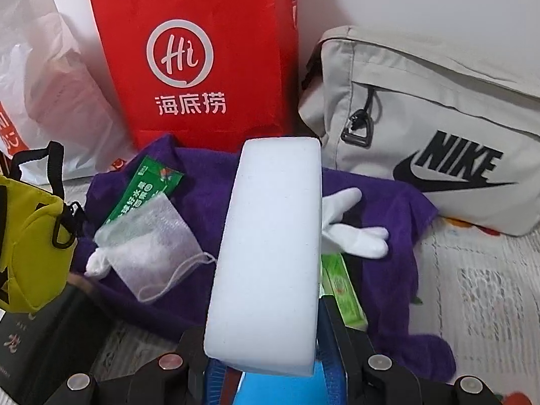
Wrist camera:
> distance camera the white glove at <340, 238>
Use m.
0.279m
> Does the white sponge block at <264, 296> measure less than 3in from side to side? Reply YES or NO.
YES
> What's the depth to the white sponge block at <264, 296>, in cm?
8.4cm
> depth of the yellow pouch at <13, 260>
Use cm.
11.3cm
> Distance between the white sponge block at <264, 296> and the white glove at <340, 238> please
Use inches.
8.0in
